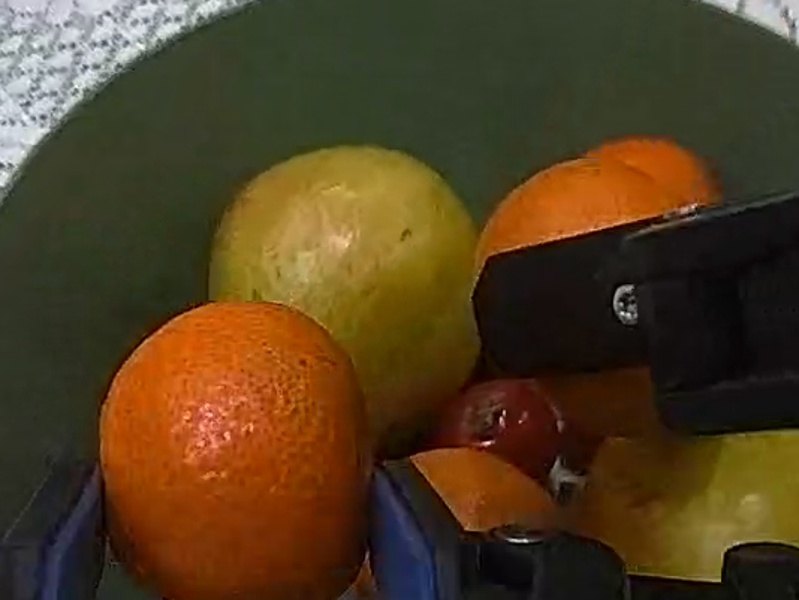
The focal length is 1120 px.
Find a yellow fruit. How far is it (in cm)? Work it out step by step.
Location: (362, 240)
Edges: (257, 177), (473, 364)
Size in pixels = √((473 - 257)² + (364 - 177)²) = 286 px
Real size ≈ 6.1 cm
Distance from the camera = focal length · real size / size in pixels = 1120 · 6.1 / 286 = 23.9 cm
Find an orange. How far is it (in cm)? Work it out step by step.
Location: (238, 455)
Edges: (100, 463), (371, 463)
Size in pixels = 371 - 100 = 271 px
Real size ≈ 3.6 cm
Distance from the camera = focal length · real size / size in pixels = 1120 · 3.6 / 271 = 14.9 cm
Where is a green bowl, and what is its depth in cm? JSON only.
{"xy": [487, 63], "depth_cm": 26.1}
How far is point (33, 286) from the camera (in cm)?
21.4
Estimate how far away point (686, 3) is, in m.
0.239
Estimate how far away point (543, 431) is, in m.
0.215
